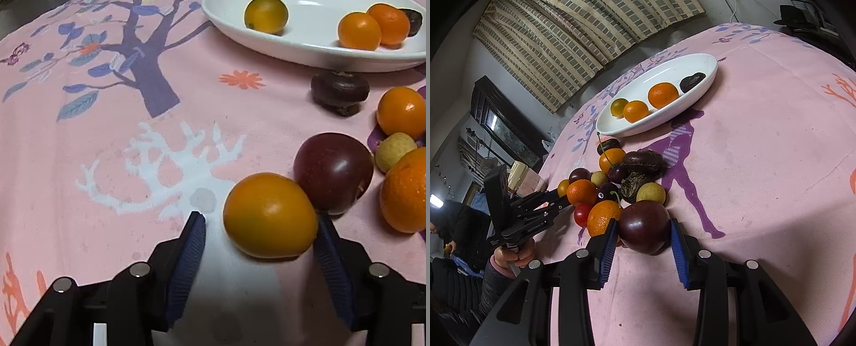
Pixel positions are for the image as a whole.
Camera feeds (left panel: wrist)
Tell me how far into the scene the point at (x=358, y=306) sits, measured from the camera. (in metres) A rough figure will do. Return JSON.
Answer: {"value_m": 0.06}
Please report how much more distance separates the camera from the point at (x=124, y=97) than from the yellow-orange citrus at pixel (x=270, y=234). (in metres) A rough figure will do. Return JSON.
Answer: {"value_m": 0.10}
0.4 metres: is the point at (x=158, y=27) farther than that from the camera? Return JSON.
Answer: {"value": false}
